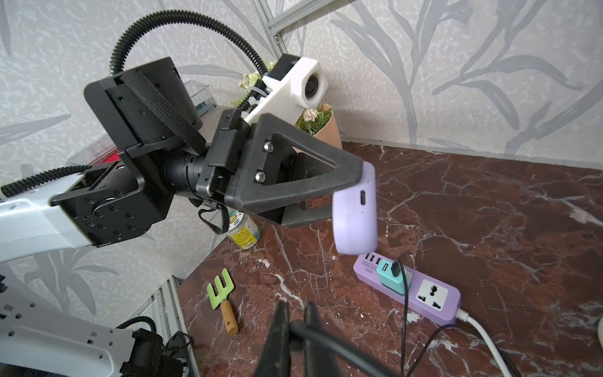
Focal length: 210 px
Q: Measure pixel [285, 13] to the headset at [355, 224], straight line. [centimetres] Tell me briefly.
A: Roughly 66.3 cm.
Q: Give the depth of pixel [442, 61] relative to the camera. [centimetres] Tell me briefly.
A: 43.9 cm from the camera.
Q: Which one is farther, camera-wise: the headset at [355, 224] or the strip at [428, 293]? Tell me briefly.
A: Probably the strip.
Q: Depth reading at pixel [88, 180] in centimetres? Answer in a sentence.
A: Its depth is about 20.3 cm.
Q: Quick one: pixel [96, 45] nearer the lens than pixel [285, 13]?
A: yes
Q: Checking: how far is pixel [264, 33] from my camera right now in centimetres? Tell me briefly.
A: Close to 69.3 cm.
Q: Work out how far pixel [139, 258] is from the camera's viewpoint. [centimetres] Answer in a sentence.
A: I'd estimate 63.4 cm.
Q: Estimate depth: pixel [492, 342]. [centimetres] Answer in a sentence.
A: I'd estimate 28.0 cm.
